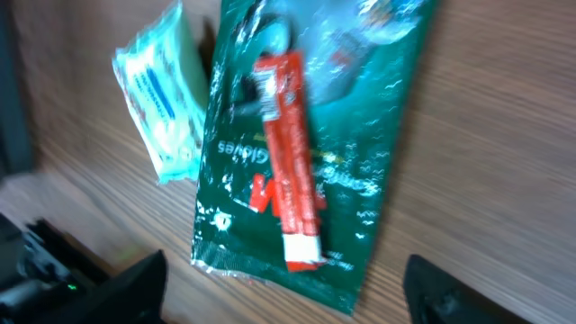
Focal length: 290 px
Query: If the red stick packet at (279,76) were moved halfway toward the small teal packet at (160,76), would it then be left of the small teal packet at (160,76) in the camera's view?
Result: no
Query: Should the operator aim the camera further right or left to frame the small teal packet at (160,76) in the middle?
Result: left
